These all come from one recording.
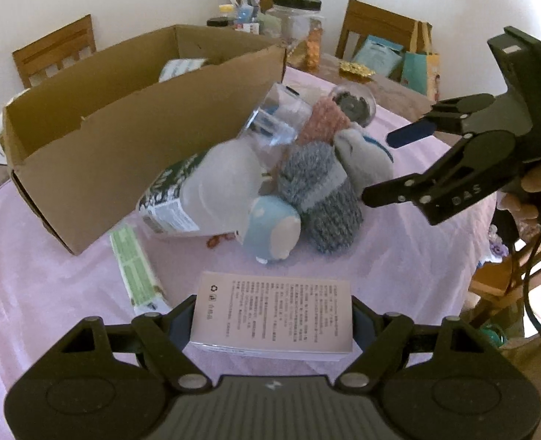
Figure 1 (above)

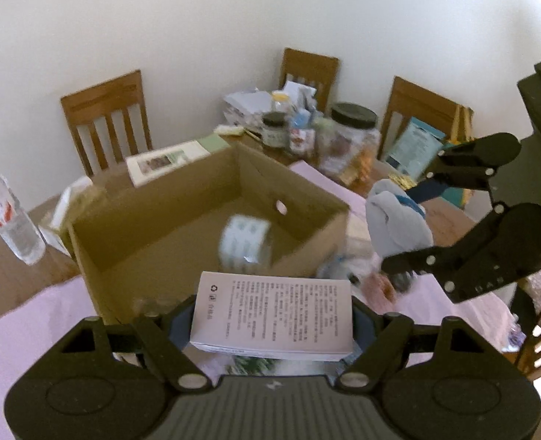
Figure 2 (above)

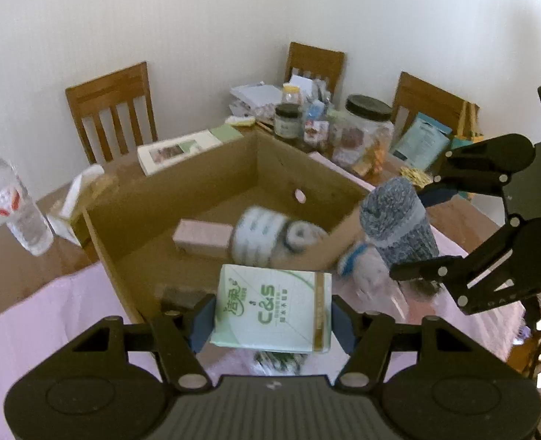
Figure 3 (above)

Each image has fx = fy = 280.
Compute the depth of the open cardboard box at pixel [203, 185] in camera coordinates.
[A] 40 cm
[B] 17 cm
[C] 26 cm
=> A
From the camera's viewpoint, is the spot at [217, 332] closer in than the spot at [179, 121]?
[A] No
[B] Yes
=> B
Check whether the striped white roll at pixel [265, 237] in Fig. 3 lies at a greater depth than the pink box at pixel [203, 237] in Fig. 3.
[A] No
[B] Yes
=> A
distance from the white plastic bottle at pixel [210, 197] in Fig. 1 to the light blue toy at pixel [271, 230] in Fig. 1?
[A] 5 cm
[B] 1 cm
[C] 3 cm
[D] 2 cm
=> A
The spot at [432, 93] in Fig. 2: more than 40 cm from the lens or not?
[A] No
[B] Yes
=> B
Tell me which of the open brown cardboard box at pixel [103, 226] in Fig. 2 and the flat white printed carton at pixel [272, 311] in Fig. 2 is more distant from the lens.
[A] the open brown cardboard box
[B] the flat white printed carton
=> A
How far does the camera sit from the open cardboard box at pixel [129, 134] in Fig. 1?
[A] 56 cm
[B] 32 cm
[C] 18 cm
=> C
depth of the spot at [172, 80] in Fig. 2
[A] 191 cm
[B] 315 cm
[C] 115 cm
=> C
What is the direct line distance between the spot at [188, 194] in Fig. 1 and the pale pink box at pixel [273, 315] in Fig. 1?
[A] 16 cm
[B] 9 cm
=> B
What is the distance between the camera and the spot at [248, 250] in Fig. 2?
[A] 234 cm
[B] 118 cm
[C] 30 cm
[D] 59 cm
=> C
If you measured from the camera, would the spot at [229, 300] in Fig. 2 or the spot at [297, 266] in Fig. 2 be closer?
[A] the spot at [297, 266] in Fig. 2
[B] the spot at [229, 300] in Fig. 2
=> B
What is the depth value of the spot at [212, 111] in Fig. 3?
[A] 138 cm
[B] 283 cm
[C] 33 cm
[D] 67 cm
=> A
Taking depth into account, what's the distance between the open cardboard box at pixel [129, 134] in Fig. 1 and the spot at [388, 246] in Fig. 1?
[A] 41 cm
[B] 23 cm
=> B
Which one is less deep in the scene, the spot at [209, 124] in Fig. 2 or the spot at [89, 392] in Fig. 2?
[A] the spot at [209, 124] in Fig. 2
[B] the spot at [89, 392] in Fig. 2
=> B
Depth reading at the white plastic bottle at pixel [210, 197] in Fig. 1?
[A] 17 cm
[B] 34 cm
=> A
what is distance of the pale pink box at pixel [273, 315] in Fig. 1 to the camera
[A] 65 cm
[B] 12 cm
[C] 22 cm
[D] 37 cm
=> B
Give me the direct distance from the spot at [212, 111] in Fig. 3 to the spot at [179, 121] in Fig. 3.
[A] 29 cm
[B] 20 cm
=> B
